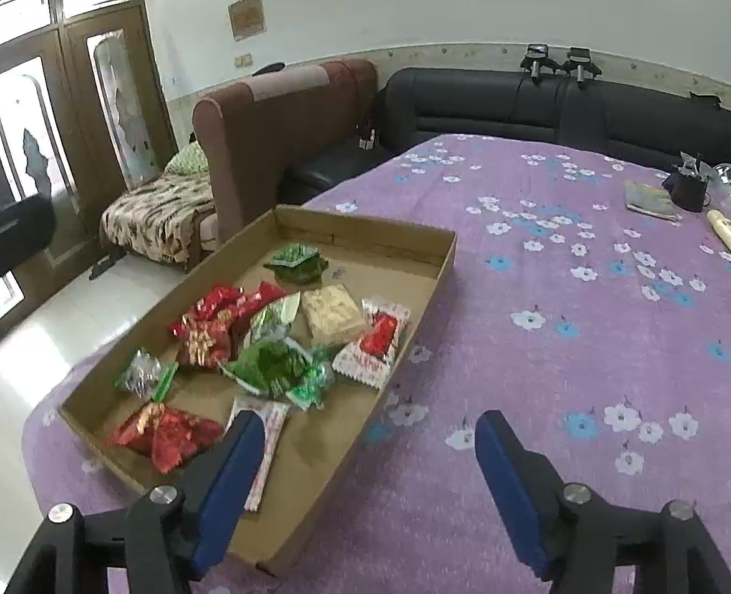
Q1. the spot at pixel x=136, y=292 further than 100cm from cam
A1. yes

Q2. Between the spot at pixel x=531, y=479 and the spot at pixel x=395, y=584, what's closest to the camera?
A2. the spot at pixel x=531, y=479

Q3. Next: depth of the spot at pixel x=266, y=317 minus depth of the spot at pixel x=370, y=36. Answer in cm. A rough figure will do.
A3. -137cm

